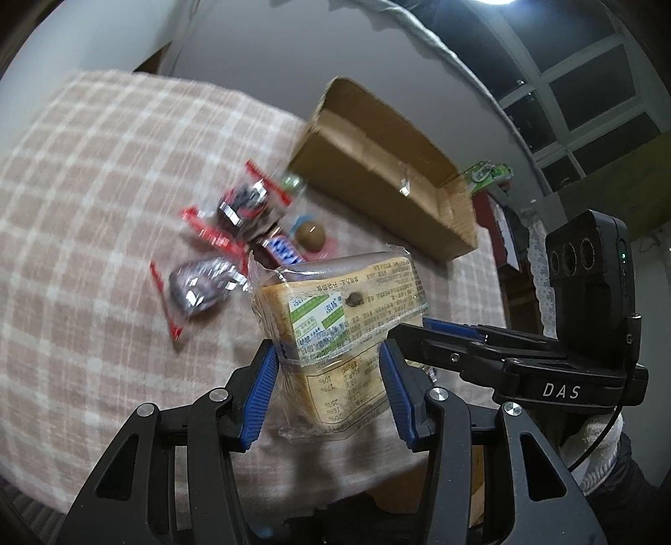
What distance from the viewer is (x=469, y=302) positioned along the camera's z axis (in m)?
0.374

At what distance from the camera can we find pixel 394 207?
260mm

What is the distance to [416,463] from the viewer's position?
0.223m

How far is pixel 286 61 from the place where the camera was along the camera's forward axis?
0.500 meters

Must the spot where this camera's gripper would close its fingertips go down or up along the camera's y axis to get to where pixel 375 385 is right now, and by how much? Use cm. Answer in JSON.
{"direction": "down", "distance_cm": 2.2}

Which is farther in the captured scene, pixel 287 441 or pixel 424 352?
pixel 287 441

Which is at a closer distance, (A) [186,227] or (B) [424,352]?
(B) [424,352]

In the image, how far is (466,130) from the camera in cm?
68.6

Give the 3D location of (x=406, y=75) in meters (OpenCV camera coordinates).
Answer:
(0.212, -0.565, 0.531)

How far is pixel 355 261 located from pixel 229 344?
10.8cm

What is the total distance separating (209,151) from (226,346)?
7.02 inches

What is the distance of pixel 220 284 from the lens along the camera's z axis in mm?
163

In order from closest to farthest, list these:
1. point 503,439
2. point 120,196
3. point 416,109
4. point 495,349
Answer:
point 503,439
point 495,349
point 120,196
point 416,109

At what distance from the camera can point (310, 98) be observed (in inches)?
24.61

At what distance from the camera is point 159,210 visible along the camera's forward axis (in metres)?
0.168

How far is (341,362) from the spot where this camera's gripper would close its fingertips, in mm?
16

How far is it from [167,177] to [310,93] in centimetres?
62.7

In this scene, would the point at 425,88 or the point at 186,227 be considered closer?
the point at 186,227

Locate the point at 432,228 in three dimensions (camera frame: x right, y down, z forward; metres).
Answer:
(0.116, -0.058, 0.276)

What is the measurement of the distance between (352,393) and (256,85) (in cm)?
78.7

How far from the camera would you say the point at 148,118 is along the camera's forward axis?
174 mm

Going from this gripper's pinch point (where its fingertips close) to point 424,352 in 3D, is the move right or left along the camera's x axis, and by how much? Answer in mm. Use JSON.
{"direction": "right", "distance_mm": 50}

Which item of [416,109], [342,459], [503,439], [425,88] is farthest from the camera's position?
[416,109]

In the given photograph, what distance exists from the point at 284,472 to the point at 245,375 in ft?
0.431

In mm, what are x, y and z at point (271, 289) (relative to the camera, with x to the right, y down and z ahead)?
(-25, 5, 109)

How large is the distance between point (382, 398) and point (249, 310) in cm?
11.5

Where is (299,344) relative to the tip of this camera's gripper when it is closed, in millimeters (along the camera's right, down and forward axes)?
(-13, -7, -25)
